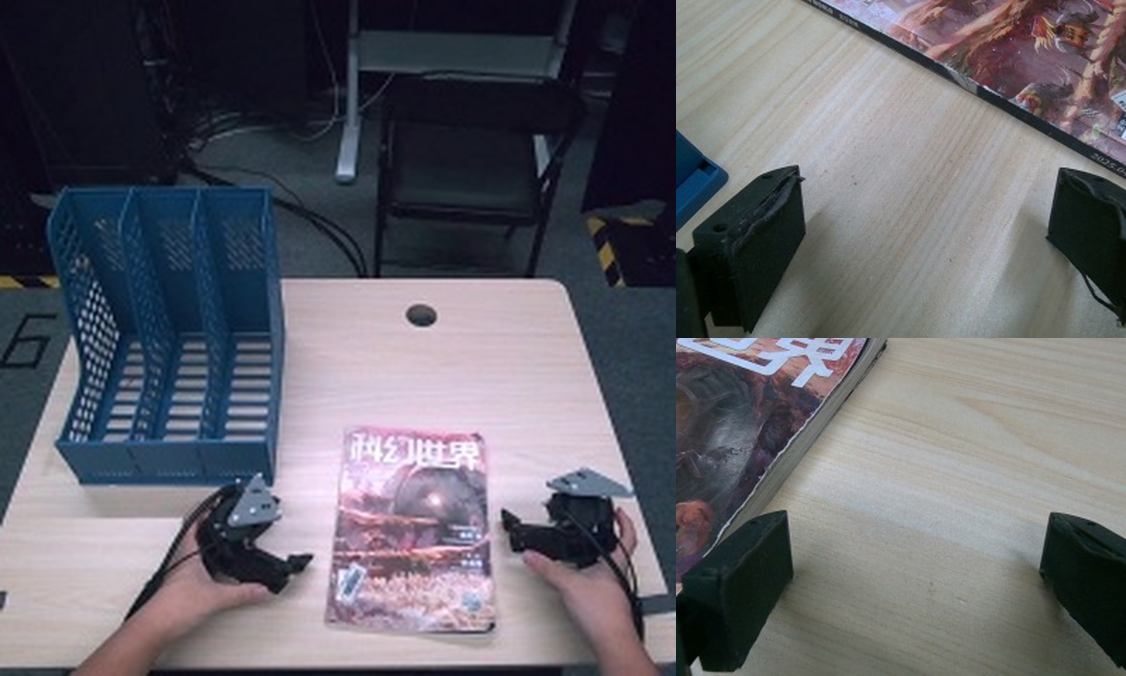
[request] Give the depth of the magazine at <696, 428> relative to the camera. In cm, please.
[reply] I'd say 12.1cm.
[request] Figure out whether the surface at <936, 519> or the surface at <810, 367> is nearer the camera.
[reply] Pretty sure it's the surface at <936, 519>.
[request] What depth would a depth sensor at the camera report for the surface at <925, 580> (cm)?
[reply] 9.9cm.
